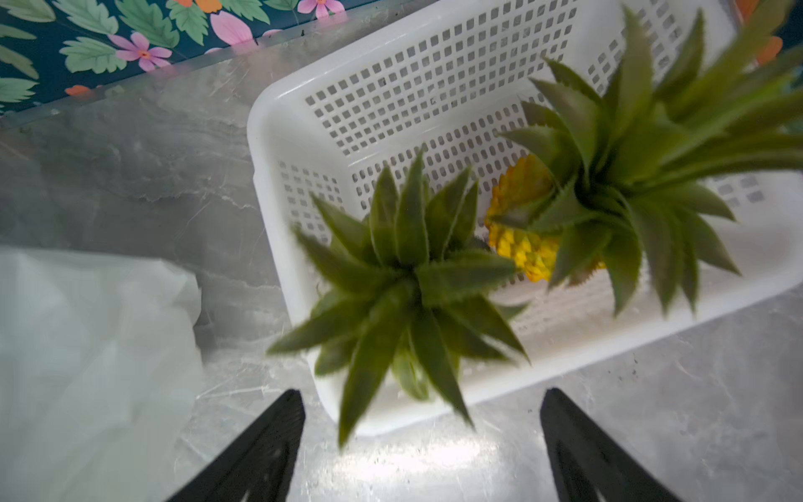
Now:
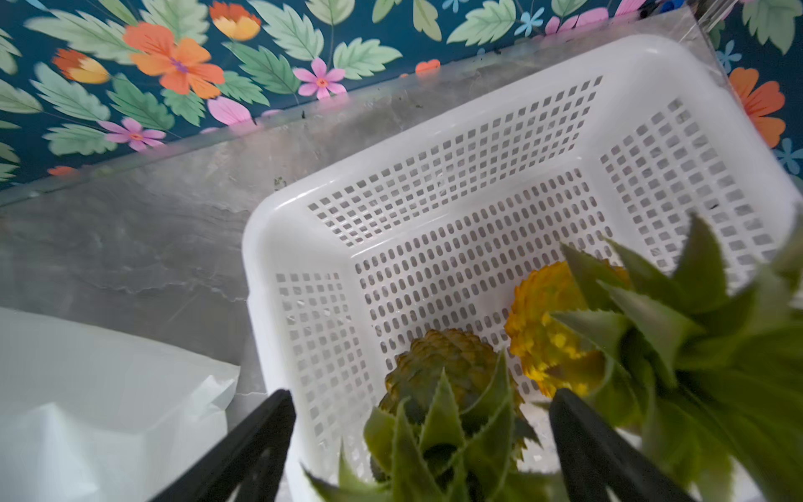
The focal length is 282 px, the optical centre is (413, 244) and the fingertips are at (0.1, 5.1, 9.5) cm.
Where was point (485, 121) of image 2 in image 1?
[471, 15]
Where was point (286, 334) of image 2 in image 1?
[287, 209]
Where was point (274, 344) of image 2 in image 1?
[276, 212]
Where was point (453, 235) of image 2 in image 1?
[443, 147]
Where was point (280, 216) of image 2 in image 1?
[280, 106]
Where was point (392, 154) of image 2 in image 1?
[382, 47]
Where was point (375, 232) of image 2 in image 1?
[370, 140]
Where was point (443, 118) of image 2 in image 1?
[430, 9]
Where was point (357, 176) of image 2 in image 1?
[350, 69]
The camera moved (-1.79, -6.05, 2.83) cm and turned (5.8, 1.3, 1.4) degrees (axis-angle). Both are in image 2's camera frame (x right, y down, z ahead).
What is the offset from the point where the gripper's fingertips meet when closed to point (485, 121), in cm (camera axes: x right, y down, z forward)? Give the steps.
Match in image 1: (471, 15)
Lens distortion: small, but non-square pixels can throw off triangulation
Depth by eye ≈ 21.0 cm
Right of the camera ≈ 5.3 cm
Down from the camera ≈ -8.5 cm
Offset = (right, down, depth) - fingertips = (5.3, -8.5, 21.0) - (0.1, 5.1, 9.5) = (5.2, -13.6, 11.5) cm
Would the fingertips close on that exact spot? no
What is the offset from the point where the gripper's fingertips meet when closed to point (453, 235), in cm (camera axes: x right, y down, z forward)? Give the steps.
Match in image 1: (443, 147)
Lens distortion: small, but non-square pixels can throw off triangulation
Depth by eye ≈ 29.3 cm
Right of the camera = (x - centre x) × depth / focal length = (453 - 413) × 29.3 / 282 = 4.2 cm
Down from the camera = (y - centre y) × depth / focal length = (235 - 244) × 29.3 / 282 = -0.9 cm
Offset = (right, down, depth) - fingertips = (4.2, -0.9, 29.3) - (0.1, 5.1, 9.5) = (4.1, -6.0, 19.8) cm
Would the fingertips close on that exact spot? no
